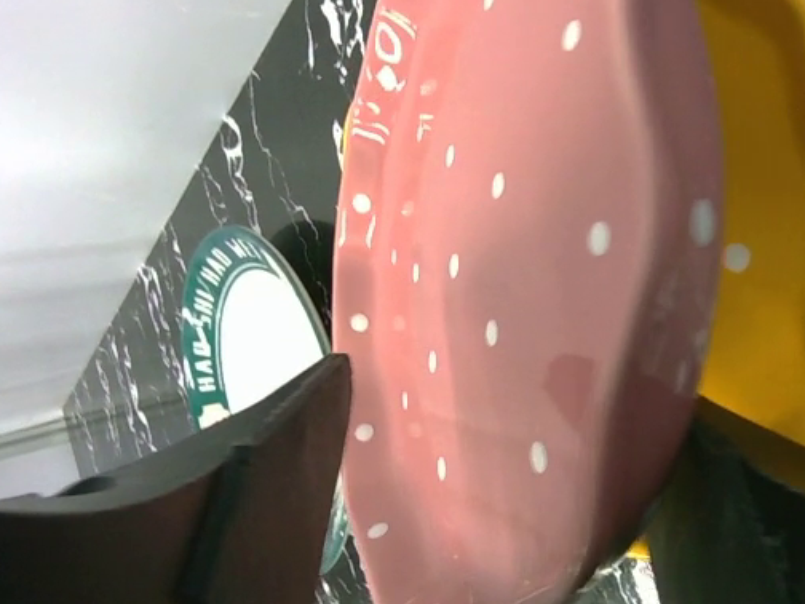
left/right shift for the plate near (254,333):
13.9 cm to the left
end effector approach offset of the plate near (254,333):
14.0 cm
